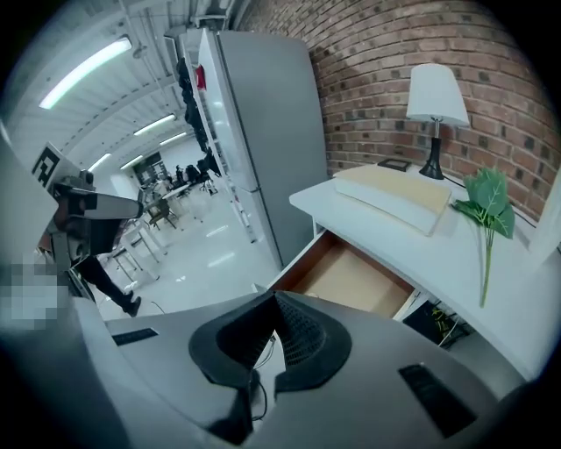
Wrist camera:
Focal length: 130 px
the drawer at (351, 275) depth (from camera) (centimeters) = 37
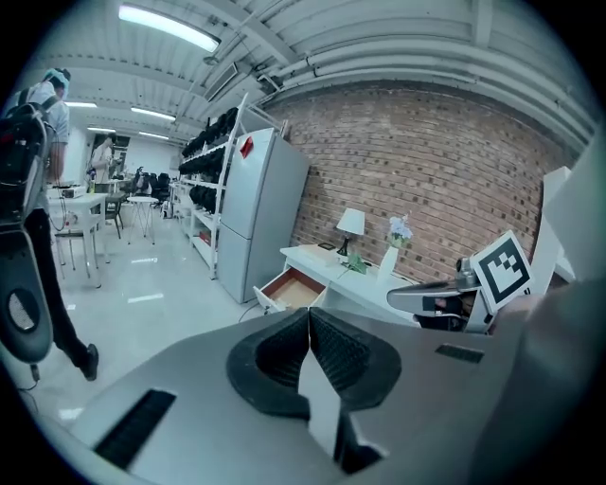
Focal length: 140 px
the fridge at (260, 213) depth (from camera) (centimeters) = 109
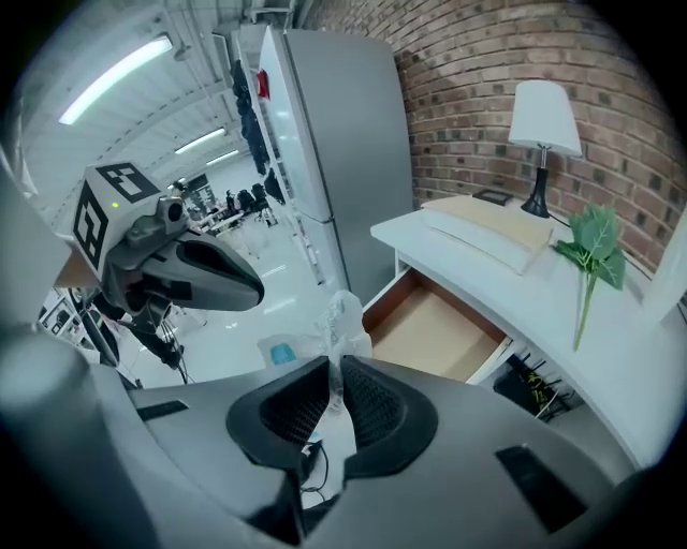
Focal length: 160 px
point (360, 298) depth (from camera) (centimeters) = 101
